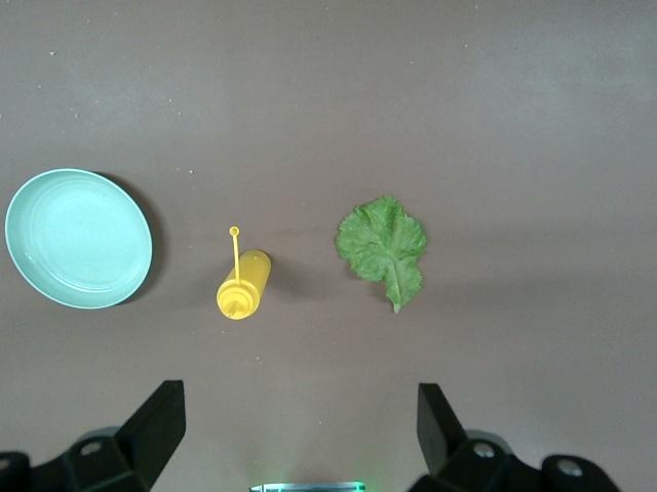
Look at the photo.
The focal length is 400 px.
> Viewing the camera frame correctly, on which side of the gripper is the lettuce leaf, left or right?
right
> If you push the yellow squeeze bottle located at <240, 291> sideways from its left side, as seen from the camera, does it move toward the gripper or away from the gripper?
toward the gripper
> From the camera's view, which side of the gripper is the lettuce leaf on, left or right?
right
